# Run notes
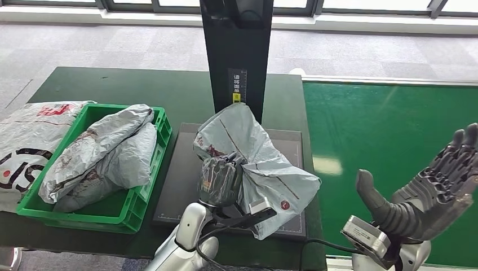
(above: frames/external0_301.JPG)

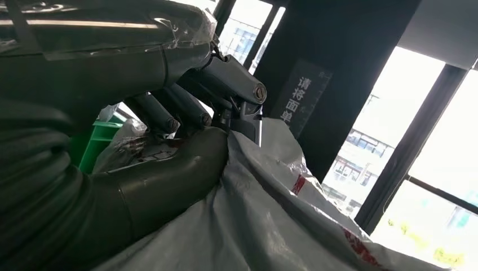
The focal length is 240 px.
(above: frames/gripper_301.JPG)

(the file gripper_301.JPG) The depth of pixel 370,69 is 277 mm.
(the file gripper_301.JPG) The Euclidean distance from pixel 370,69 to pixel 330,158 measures 112 mm.
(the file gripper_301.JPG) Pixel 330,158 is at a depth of 292 mm.
